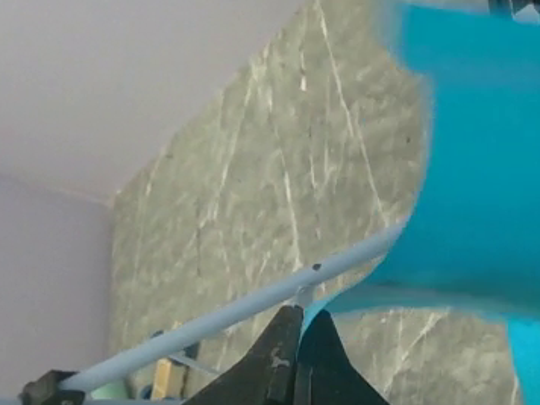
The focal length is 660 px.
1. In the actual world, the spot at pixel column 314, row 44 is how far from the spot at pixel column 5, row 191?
~23.2 inches.
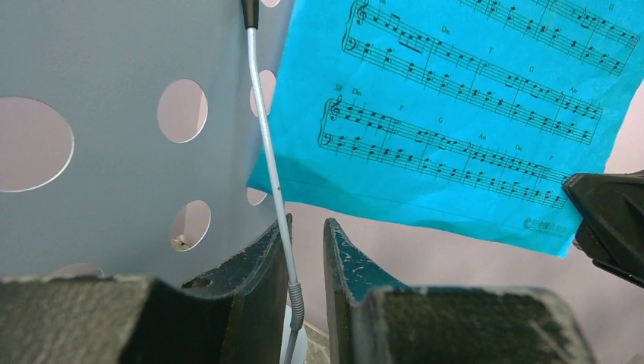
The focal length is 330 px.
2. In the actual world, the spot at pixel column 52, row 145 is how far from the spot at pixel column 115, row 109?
~0.6 inches.
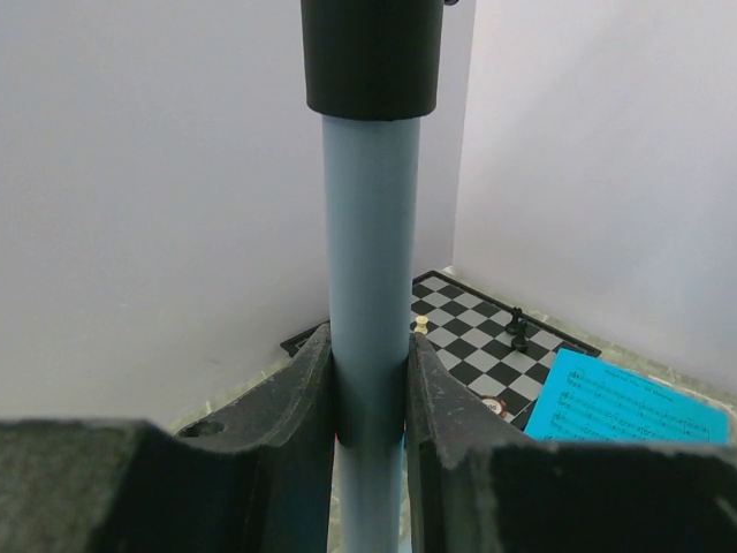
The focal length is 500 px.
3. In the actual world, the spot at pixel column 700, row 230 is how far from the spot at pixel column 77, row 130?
~28.0 inches.
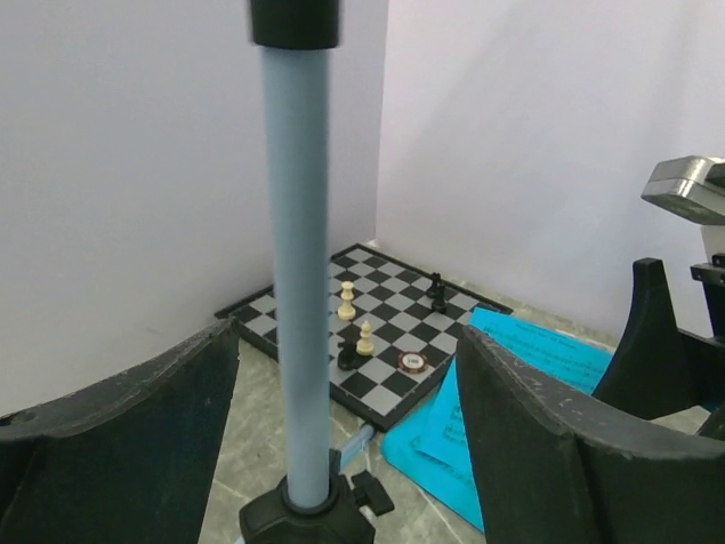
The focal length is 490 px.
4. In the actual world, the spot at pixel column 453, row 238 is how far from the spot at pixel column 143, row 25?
~22.8 inches.
